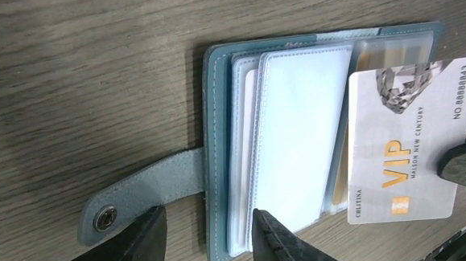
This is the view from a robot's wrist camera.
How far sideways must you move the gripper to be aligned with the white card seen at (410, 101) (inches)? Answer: right: 3.8 in
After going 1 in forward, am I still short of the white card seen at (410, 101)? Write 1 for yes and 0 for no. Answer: 1
